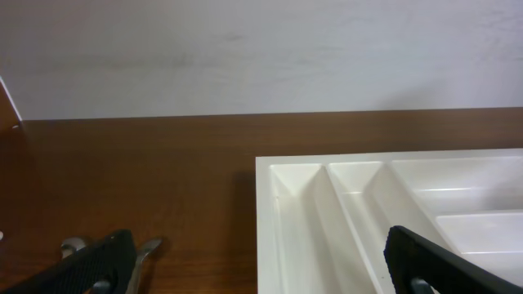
Relative to the jaws, the side-to-side position of the spoon at (153,243) is 122 mm to the left.
By my estimate, the spoon at (153,243) is 295 mm from the camera.
